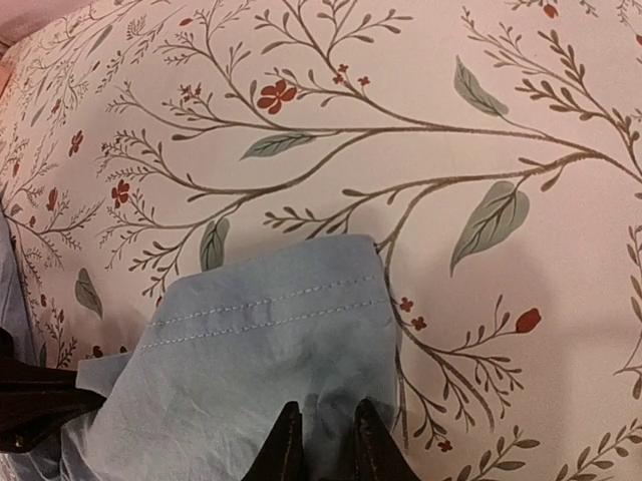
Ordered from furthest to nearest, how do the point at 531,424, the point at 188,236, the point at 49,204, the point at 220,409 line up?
the point at 49,204 > the point at 188,236 > the point at 220,409 > the point at 531,424

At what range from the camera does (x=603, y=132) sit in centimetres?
8.3

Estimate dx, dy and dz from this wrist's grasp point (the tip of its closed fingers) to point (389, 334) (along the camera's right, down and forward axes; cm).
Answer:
(1.8, -2.5, 0.1)

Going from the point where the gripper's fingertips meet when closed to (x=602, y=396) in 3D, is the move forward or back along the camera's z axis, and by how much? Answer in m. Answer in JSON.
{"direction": "back", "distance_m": 0.022}

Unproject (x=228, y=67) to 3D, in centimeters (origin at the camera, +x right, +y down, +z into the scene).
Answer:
(-4.2, -7.7, 13.6)

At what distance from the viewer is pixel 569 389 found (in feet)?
0.250

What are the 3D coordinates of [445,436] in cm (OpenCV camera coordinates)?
(3.7, 5.9, 8.6)

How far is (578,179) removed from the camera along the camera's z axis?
0.085 meters

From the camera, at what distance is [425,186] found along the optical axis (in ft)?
0.330

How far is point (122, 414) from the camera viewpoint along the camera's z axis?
0.106m

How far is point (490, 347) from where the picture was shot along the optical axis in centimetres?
8.7

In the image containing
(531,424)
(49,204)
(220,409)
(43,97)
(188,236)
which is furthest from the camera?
(43,97)

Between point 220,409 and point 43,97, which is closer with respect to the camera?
point 220,409

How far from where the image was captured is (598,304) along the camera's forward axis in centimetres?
7.8

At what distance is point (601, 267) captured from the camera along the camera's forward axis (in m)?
0.079

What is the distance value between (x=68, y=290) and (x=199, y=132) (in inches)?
4.55

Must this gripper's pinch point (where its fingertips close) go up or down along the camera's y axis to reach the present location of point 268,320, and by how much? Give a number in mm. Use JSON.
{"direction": "up", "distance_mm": 28}

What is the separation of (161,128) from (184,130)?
0.017 meters

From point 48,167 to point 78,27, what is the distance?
0.515 feet

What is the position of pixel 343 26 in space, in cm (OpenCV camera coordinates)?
(0.8, -8.6, 12.0)

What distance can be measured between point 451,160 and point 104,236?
15.6 centimetres

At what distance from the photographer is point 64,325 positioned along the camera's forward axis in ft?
0.491

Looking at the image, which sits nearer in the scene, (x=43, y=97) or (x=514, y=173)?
(x=514, y=173)

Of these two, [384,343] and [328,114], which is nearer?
[384,343]

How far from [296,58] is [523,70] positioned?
0.087 m

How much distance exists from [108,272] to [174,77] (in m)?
0.101

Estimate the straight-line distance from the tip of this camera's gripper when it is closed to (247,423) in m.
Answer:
0.027
